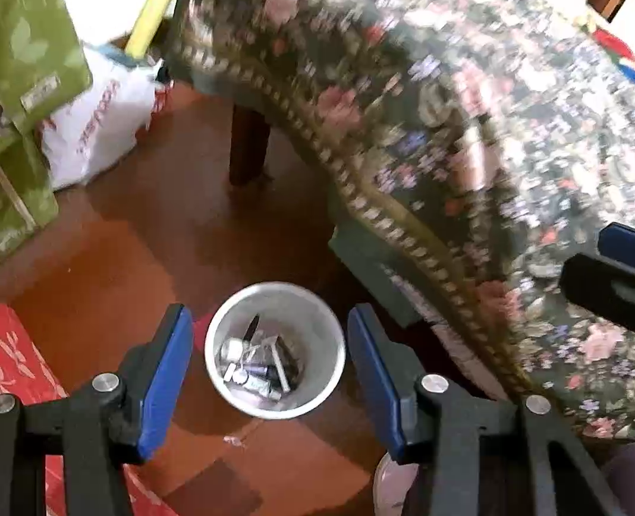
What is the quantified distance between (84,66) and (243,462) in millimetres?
680

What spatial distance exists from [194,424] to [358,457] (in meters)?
0.306

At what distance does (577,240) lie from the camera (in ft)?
1.051

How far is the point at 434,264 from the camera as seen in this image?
15.53 inches

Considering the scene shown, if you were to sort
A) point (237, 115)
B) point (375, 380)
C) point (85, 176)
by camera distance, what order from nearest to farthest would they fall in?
point (375, 380), point (237, 115), point (85, 176)

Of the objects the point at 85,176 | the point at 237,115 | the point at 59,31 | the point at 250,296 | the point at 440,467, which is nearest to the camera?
the point at 440,467

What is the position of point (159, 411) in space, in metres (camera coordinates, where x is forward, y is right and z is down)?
(0.073, -0.035, 0.036)

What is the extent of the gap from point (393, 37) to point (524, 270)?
26.2 cm

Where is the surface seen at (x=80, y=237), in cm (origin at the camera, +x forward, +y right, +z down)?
(63.3, -48.1, -3.3)

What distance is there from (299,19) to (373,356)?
0.366 metres

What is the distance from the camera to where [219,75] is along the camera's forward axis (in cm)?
41.2

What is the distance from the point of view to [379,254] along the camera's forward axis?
39.8 centimetres

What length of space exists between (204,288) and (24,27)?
0.537m

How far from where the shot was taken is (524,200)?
1.018 ft

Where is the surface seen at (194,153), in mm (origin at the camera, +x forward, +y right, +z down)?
(773, -277, -236)

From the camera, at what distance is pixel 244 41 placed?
386 mm

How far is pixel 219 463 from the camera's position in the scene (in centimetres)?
55.5

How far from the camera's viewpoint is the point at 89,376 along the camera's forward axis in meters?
0.546

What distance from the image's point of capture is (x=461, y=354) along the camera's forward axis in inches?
17.30

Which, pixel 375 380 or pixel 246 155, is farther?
pixel 246 155

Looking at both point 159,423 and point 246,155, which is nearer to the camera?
point 159,423

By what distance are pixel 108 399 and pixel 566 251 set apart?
40.4cm

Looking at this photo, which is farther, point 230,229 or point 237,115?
point 230,229
